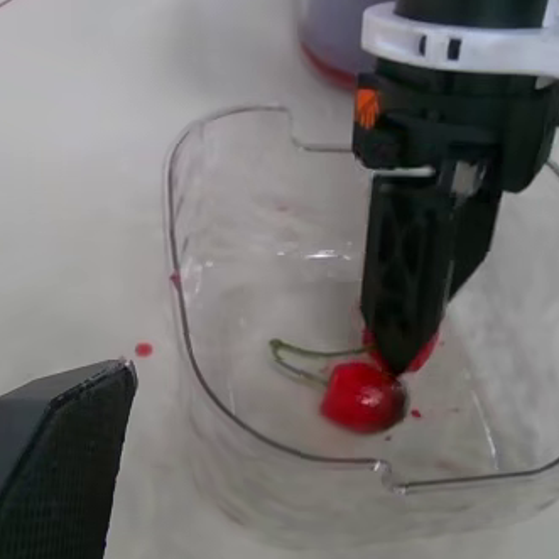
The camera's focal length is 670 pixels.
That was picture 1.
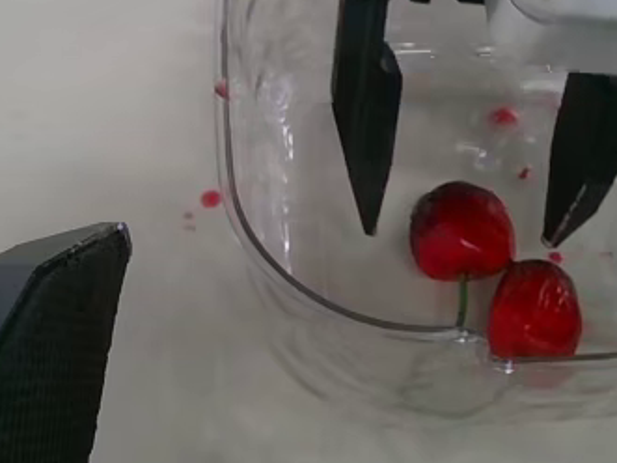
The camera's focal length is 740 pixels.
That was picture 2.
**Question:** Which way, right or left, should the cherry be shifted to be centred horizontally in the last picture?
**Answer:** left

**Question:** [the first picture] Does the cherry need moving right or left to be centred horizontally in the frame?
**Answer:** left

